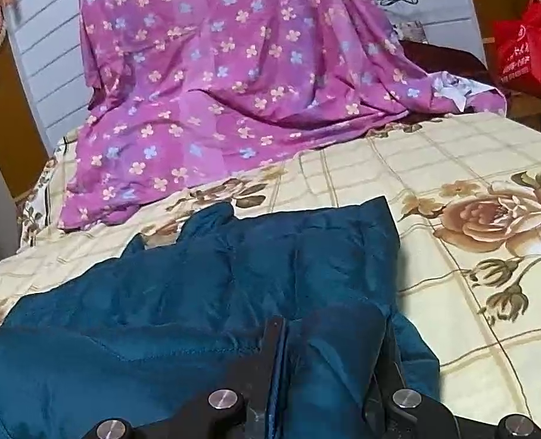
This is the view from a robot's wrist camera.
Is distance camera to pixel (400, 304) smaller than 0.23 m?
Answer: No.
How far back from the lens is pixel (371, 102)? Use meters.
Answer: That's 0.985 m.
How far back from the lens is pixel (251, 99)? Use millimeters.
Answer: Close to 1066 mm.
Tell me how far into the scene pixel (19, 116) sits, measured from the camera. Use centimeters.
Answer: Close to 126.3 cm.
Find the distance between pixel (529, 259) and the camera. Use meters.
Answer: Its depth is about 0.275 m.
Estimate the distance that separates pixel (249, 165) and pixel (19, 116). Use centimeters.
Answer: Roughly 109.5 cm in a straight line.
